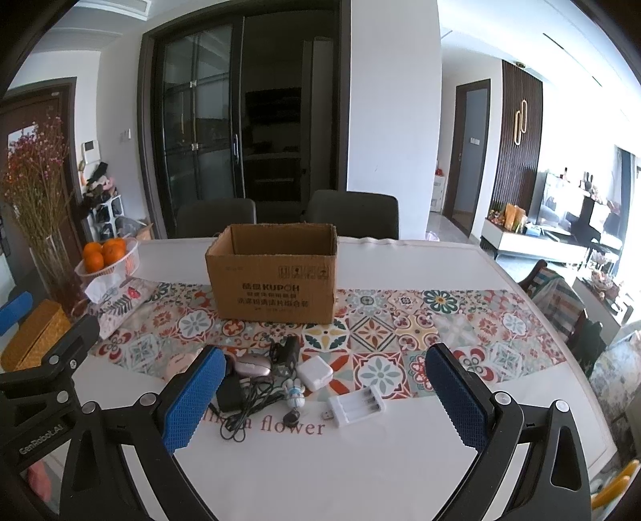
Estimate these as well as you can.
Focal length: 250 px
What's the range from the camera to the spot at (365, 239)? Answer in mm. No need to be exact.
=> 808 mm
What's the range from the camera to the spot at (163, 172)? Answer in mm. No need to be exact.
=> 1504 mm
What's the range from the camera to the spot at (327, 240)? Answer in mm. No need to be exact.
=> 502 mm
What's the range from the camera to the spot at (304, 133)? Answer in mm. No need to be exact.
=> 1518 mm
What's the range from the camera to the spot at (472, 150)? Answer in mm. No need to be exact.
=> 2819 mm
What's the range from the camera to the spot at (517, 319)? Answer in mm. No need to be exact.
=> 466 mm
